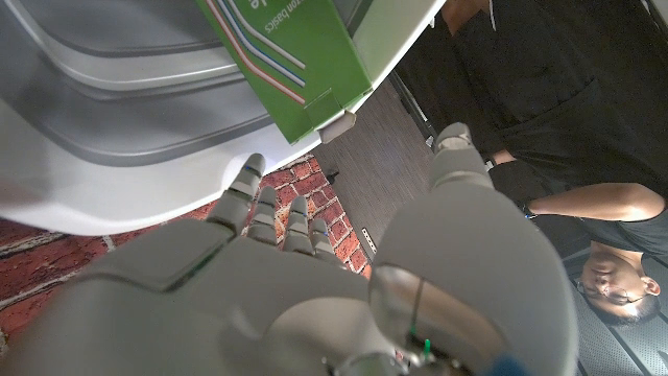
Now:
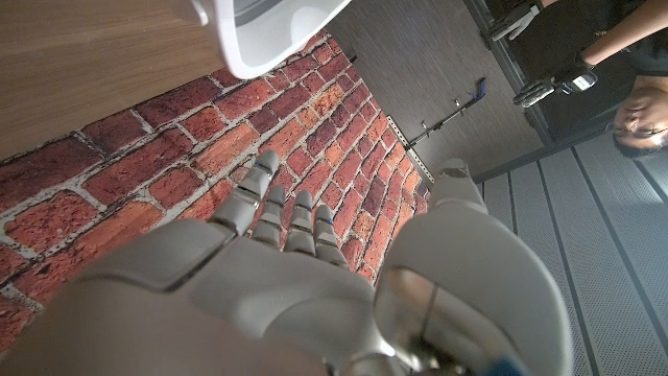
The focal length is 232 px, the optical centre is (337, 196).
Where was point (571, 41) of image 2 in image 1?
[520, 194]
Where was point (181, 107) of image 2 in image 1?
hidden
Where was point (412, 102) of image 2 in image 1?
[387, 220]
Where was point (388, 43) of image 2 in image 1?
[368, 167]
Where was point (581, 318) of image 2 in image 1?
out of view
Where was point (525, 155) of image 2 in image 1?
hidden
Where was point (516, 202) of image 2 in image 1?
hidden
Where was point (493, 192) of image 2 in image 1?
hidden
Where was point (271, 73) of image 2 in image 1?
hidden
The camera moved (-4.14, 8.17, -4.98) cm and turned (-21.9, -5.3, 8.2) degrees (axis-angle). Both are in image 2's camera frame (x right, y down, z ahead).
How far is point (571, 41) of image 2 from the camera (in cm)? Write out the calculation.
Same point in image 1: (520, 194)
Lens distortion: small, but non-square pixels can throw off triangulation
Estimated depth ≈ 137.2 cm
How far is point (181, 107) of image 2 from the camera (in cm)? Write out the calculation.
Same point in image 1: hidden, so can't triangulate
Estimated depth ≈ 50.9 cm
